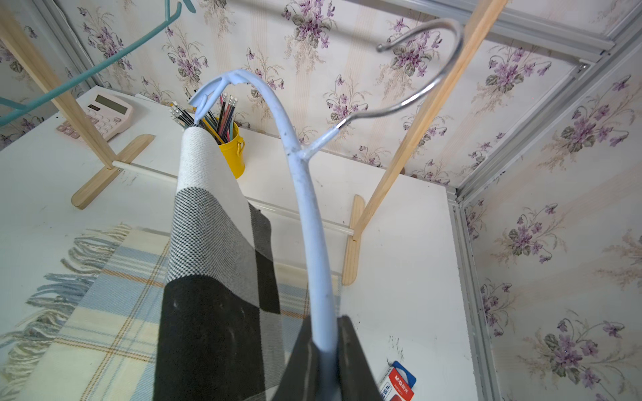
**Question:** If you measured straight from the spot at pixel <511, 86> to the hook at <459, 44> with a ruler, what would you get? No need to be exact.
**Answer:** 41cm.

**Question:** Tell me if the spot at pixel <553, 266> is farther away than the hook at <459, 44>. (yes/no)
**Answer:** Yes.

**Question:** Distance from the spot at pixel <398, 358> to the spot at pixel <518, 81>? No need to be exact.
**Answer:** 60cm.

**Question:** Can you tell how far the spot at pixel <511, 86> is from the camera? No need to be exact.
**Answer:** 50cm.

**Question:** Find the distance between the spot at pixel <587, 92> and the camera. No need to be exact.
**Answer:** 44cm.

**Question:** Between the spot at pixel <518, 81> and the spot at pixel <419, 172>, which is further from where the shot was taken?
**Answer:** The spot at pixel <419, 172>.

